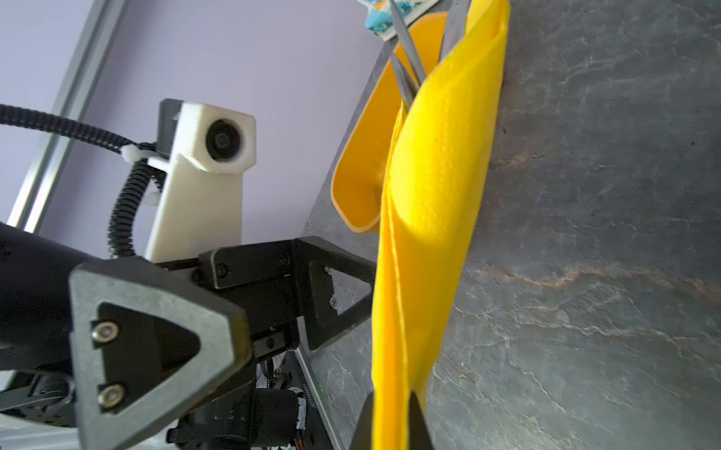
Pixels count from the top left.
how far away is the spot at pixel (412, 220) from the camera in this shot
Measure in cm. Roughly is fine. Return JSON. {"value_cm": 9}
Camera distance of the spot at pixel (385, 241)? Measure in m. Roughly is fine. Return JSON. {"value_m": 0.09}
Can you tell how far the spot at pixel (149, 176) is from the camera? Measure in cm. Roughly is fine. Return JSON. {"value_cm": 19}
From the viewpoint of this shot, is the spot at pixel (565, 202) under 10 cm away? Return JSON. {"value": false}
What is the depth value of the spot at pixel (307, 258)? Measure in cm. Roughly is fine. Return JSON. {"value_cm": 21}
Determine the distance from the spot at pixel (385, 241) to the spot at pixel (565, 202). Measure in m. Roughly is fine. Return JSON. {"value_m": 0.23}
